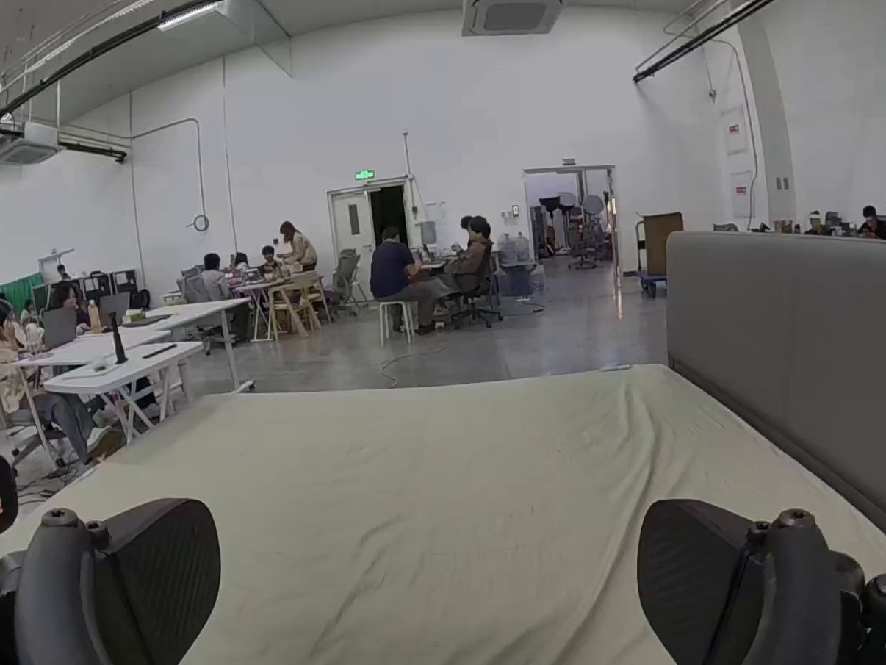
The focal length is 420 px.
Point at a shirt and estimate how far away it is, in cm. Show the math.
Location: (390, 257)
Edges: (389, 296), (394, 241)
Apparent size = √((394 - 389)² + (296 - 241)²) = 55 px
True size ≈ 56.4 cm
Distance = focal length × true size / apparent size = 420 × 56.4 / 55 = 430.7 cm
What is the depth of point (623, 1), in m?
5.801
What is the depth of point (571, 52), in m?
6.432
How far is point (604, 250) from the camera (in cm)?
744.1
